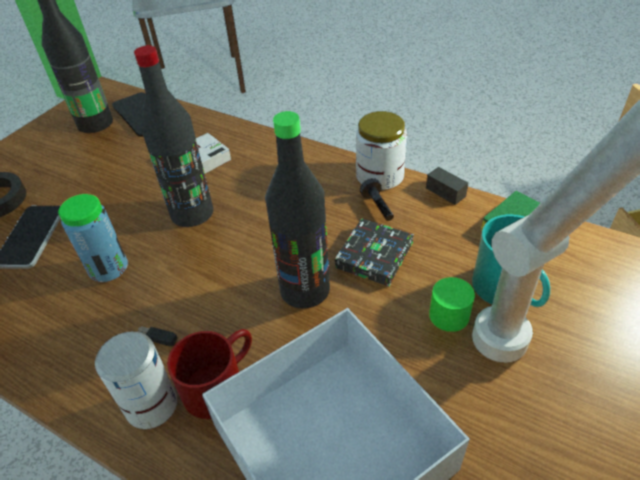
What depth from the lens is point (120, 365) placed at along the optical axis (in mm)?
622

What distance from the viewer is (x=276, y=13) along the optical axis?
3.375 meters

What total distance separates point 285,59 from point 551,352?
99.66 inches

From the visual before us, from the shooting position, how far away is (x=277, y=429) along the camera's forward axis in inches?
26.99

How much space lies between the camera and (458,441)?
0.606 m

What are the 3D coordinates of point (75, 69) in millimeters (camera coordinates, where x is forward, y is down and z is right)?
(1070, -327, -469)

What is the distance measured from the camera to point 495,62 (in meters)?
2.833

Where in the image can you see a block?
(447, 185)

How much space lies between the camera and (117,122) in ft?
3.910

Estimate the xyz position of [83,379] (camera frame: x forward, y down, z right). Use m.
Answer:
(0.753, 0.188, -0.319)

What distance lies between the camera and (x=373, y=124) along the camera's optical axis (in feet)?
3.073

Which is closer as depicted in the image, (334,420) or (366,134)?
(334,420)

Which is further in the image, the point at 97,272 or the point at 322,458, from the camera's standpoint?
the point at 97,272

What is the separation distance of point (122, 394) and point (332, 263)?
1.219 ft

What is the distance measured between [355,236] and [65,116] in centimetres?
74.5

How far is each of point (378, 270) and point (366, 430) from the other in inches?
9.60

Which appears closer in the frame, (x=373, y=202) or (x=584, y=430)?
(x=584, y=430)

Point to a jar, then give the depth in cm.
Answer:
[381,148], 92.3 cm

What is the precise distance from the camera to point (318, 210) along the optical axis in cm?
69.9
